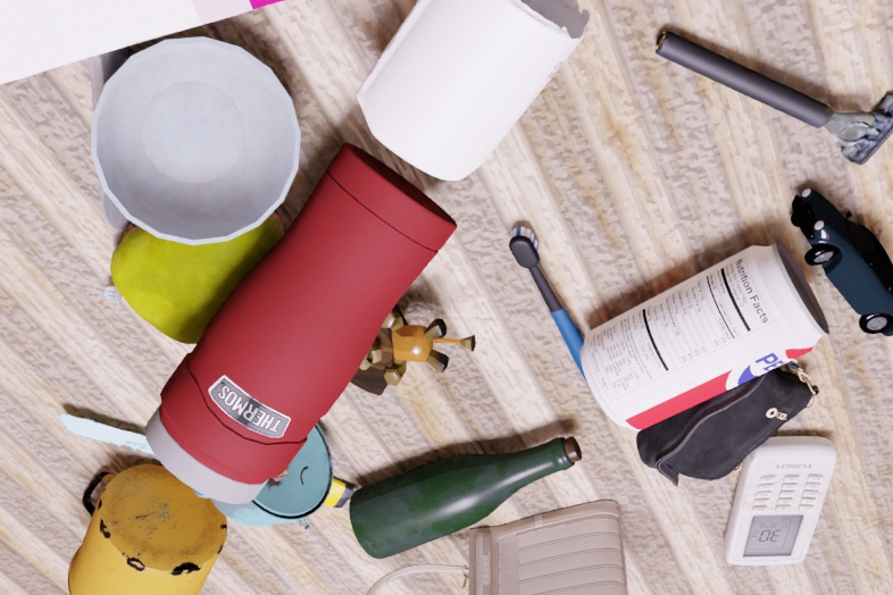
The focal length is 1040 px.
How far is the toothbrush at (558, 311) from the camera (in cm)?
66.4
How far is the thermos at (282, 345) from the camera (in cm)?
59.4
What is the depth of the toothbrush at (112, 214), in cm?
59.9
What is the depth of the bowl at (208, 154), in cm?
55.1
